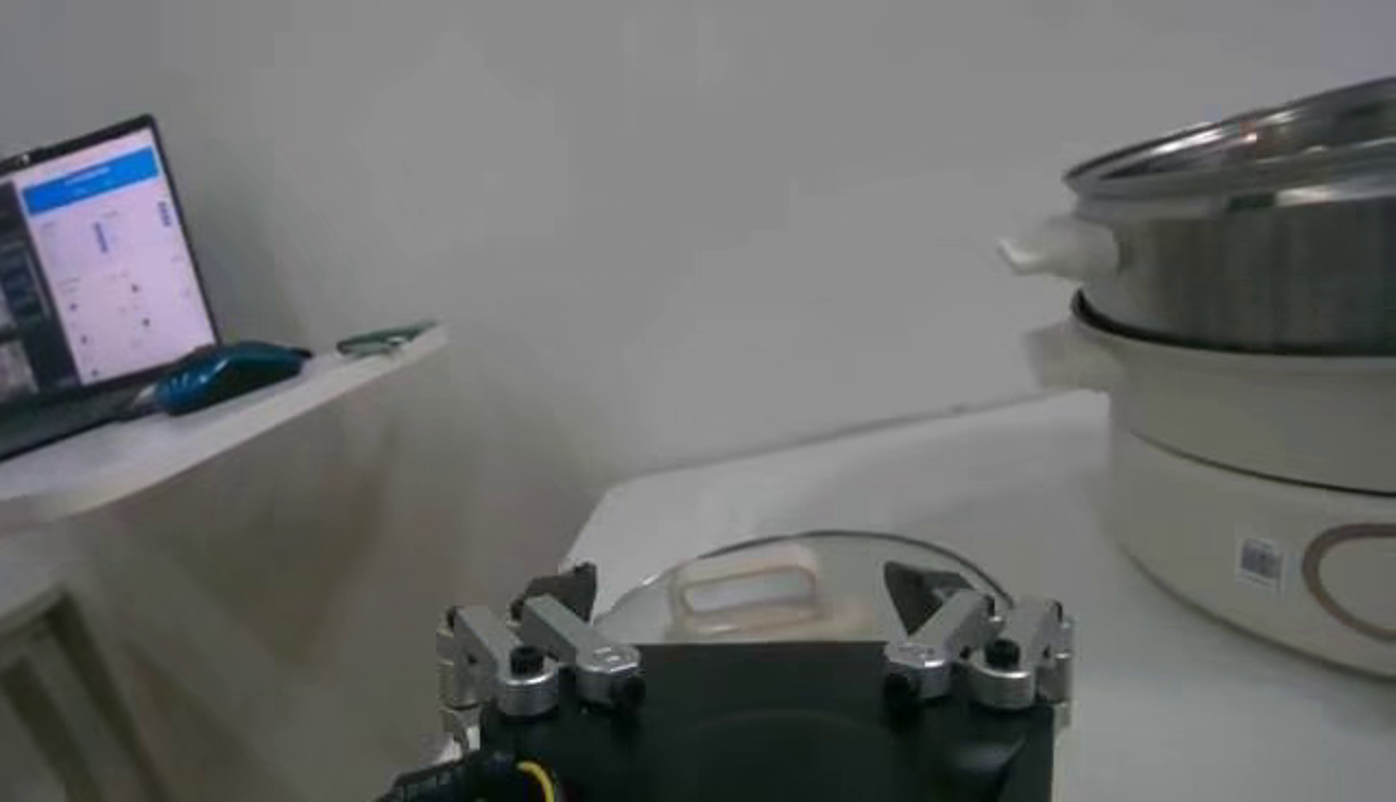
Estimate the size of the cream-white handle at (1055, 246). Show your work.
Actual size ~ 5.8 cm
Edge pixels: (1005, 239), (1119, 255)
Apparent size = sqrt((1119 - 1005)**2 + (255 - 239)**2) = 115 px
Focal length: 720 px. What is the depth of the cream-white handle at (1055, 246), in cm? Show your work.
Depth = focal length * actual size / apparent size = 720 * 5.8 / 115 = 36.3 cm
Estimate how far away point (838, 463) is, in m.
0.660
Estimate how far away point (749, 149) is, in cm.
66.8
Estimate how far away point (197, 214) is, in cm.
80.4
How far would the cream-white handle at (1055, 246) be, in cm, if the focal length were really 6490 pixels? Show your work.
Depth = focal length * actual size / apparent size = 6490 * 5.8 / 115 = 327.3 cm
